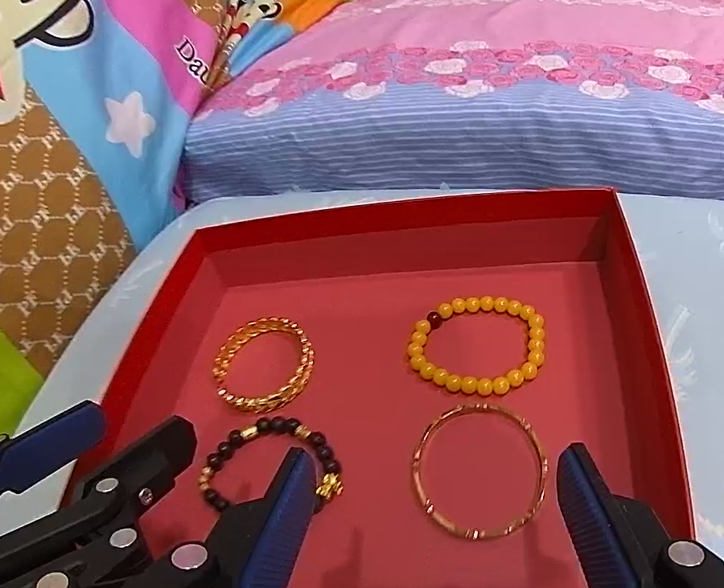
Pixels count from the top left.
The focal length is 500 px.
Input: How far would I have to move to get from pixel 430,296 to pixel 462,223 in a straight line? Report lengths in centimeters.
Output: 4.3 cm
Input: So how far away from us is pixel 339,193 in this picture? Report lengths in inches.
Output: 14.4 in
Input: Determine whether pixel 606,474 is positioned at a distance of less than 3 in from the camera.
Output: No
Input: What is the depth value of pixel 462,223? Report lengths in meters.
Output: 0.251 m
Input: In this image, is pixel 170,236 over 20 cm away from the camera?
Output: Yes
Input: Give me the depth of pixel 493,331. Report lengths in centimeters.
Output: 23.6 cm
